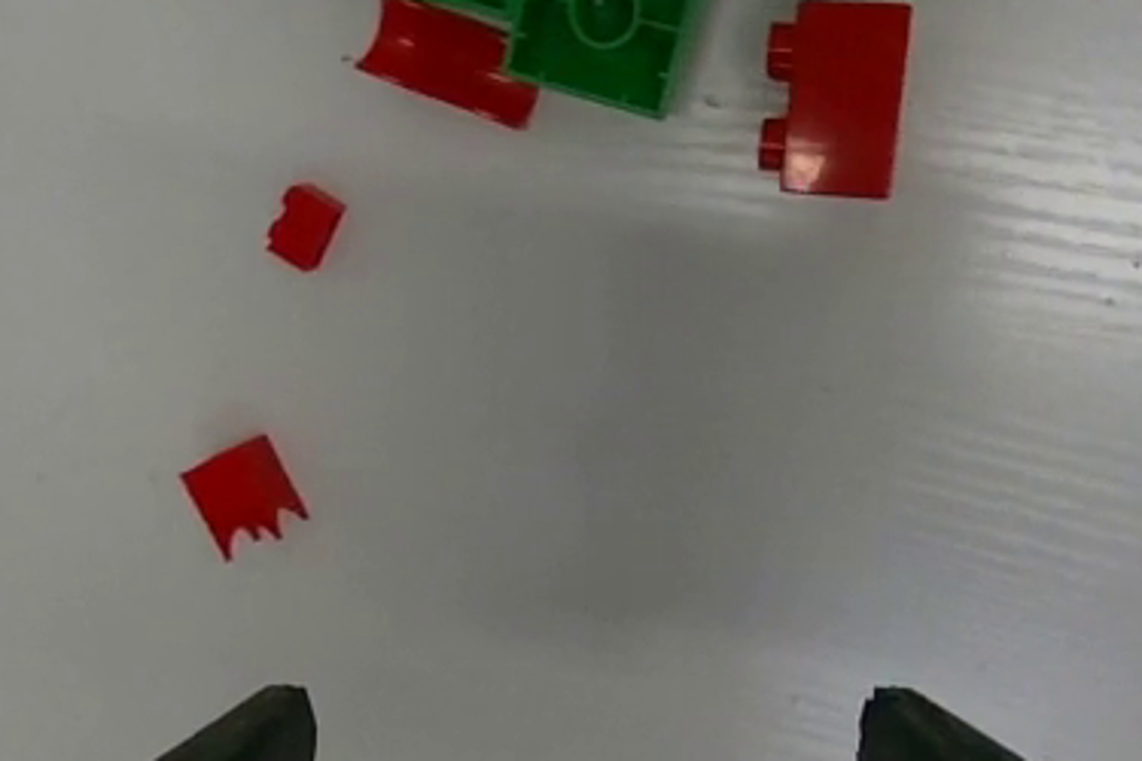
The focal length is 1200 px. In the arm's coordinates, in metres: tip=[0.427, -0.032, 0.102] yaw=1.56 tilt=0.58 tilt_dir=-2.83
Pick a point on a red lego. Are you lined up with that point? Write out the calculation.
Red lego: pixel (838, 62)
Spot straight below the gripper: (700, 472)
Offset right in the image ≈ 0.026 m
Offset up in the image ≈ 0.080 m
Image right, in the arm's axes = (cos(yaw), sin(yaw)) = (cos(1.56), sin(1.56)) = (0.011, 1.000)
Image up, in the arm's axes = (-sin(yaw), cos(yaw)) = (-1.000, 0.011)
Move = offset right × image right + offset up × image up = 0.026 × (0.011, 1.000) + 0.080 × (-1.000, 0.011) = (-0.080, 0.027) m
Goal = tip + move = (0.427, -0.032) + (-0.080, 0.027) = (0.347, -0.005) m
Length of the move = √((-0.080)² + 0.027²) = 0.084 m
Lined up (within 0.02 m)? 0.084 ≥ 0.02, so no
